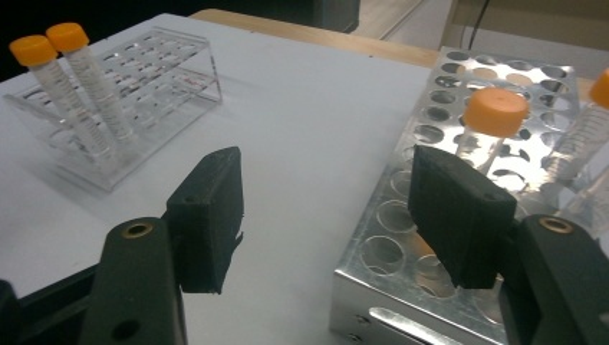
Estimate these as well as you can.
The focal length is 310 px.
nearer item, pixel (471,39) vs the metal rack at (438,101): the metal rack at (438,101)
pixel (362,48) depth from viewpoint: 19.0 in
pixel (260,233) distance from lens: 9.2 in
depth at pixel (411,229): 5.7 in
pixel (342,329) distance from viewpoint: 6.8 in
